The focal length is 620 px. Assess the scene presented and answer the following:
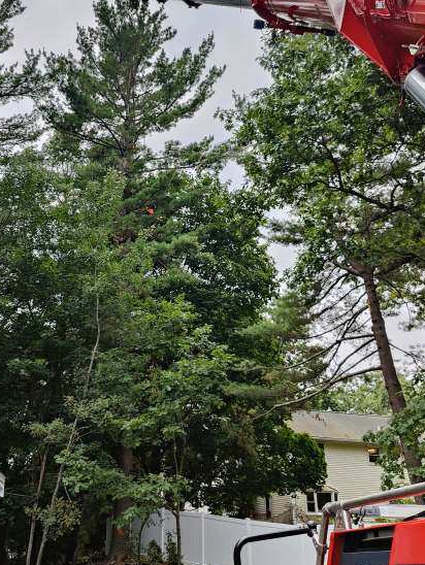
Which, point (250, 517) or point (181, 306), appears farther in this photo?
point (250, 517)

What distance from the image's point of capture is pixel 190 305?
15.7m

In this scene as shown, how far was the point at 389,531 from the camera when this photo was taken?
2.59 meters

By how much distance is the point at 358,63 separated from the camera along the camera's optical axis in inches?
375

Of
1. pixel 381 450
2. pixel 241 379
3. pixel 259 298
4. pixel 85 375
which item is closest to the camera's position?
pixel 381 450

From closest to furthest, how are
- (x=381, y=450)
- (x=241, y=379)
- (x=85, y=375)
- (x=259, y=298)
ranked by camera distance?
(x=381, y=450)
(x=85, y=375)
(x=241, y=379)
(x=259, y=298)

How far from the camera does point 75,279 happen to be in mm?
14572

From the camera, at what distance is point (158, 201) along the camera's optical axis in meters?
18.6

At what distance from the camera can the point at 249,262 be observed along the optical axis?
64.6ft

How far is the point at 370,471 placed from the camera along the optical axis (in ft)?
83.3

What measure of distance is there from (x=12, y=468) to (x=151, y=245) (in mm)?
6351

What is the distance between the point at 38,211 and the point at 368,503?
13.0 m

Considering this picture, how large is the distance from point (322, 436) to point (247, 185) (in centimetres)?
1545

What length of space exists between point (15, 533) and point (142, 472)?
12.2 feet

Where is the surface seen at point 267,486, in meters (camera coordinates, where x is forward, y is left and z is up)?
(18.48, -1.50, -5.61)

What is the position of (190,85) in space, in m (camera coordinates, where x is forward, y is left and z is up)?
(19.37, 0.70, 6.33)

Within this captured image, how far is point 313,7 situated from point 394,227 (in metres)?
7.80

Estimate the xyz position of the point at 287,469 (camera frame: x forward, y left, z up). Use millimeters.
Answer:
(18921, -2097, -5276)

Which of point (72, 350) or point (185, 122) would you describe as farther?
point (185, 122)

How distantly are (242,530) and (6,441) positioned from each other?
5.62 metres

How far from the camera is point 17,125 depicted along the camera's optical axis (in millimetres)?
18305

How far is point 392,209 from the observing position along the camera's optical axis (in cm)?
1059

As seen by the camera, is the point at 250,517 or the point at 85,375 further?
the point at 250,517
